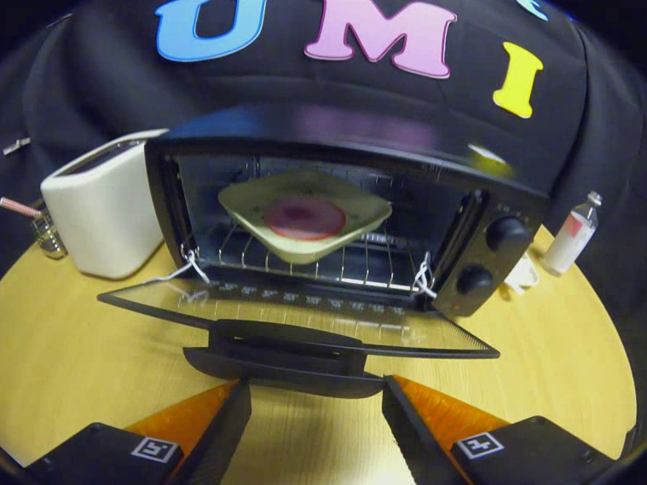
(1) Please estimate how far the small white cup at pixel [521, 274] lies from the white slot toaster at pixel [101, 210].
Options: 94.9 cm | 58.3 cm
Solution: 58.3 cm
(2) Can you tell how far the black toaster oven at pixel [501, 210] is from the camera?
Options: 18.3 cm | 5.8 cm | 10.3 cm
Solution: 18.3 cm
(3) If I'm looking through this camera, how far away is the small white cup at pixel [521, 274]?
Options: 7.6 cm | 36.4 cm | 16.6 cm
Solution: 36.4 cm
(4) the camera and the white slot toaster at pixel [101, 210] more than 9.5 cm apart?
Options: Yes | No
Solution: Yes
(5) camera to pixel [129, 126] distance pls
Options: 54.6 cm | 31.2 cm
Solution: 54.6 cm
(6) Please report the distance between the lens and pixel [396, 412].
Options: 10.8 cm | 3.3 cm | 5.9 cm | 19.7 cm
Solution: 10.8 cm
